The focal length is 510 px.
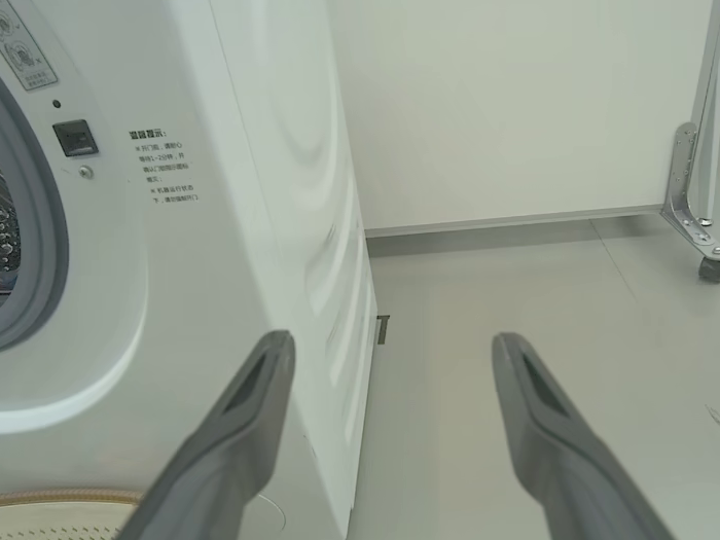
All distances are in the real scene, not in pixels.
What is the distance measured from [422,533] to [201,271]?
0.381 m

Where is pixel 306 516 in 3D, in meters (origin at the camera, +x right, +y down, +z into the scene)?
(-0.053, 0.241, 0.482)

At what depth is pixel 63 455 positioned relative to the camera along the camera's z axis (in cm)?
45.1

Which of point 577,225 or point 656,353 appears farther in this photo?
point 577,225

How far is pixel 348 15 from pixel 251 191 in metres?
0.586

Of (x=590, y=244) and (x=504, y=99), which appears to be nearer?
(x=504, y=99)

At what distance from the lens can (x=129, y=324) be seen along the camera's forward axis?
1.243 ft

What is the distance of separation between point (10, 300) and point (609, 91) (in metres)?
0.878

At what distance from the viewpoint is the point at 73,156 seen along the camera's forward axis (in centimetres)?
31.9

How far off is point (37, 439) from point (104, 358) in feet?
0.402

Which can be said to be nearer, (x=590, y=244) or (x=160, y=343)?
(x=160, y=343)

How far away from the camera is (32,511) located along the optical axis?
1.566 ft

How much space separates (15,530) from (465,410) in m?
0.521

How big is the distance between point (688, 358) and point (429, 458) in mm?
396

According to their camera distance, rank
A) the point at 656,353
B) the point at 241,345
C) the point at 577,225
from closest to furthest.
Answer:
the point at 241,345 < the point at 656,353 < the point at 577,225

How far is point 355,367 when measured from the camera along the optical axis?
2.040ft

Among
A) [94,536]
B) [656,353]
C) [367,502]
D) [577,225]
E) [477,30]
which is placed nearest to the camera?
[94,536]

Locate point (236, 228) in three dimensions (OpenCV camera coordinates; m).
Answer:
(-0.078, -0.026, 0.323)

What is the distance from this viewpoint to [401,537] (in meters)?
0.527

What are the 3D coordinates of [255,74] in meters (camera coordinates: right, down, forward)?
(-0.074, -0.137, 0.365)

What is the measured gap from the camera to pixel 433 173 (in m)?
0.923

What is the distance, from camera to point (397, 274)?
1.001 meters

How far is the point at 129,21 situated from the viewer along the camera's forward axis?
264mm
